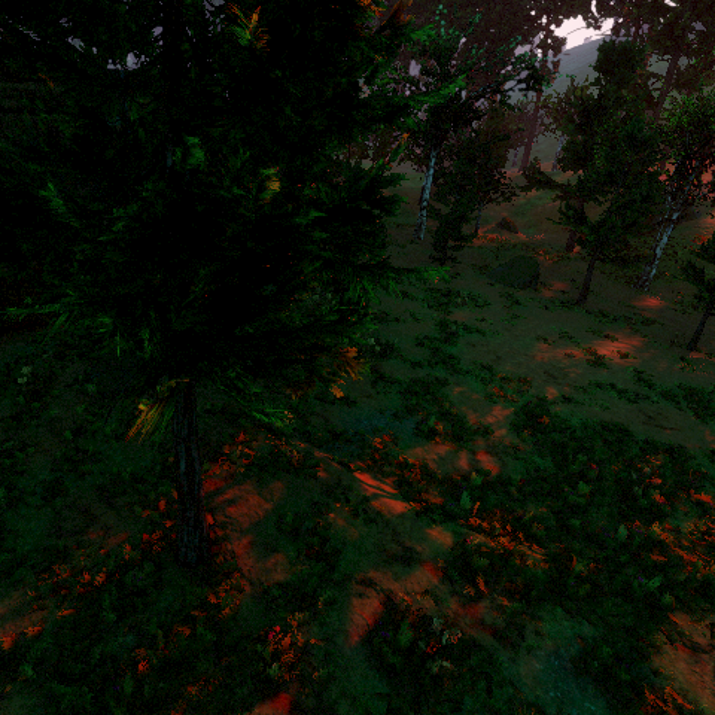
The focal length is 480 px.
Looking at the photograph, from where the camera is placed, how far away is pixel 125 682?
18.7 feet

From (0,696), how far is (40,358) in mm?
9353

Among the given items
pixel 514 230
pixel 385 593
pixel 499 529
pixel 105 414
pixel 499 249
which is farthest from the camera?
pixel 514 230

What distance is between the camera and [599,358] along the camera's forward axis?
1937cm

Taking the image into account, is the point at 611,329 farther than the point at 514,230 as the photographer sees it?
No

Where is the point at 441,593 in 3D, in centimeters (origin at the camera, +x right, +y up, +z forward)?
(126, -361, 775)

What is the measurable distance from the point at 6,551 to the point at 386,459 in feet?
24.8

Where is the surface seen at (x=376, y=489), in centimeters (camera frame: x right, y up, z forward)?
(33, -260, 979)

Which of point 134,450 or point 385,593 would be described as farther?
point 134,450

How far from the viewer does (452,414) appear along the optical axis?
544 inches

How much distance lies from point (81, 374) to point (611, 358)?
18.8m

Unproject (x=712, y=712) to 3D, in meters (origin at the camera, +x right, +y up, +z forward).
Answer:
(4.56, -4.57, 6.91)

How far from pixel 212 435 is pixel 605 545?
8167 millimetres

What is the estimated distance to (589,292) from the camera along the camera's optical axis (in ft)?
91.3

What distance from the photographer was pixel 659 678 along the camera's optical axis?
7.18 m

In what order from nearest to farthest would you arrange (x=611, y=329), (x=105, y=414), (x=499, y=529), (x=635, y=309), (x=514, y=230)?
(x=499, y=529) → (x=105, y=414) → (x=611, y=329) → (x=635, y=309) → (x=514, y=230)

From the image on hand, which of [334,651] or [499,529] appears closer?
[334,651]

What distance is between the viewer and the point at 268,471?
9404mm

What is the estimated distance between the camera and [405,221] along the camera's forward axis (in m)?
40.1

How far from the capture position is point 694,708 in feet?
22.7

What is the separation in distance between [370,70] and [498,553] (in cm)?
781

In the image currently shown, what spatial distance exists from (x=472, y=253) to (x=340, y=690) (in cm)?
2921

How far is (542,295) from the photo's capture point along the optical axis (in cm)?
2668
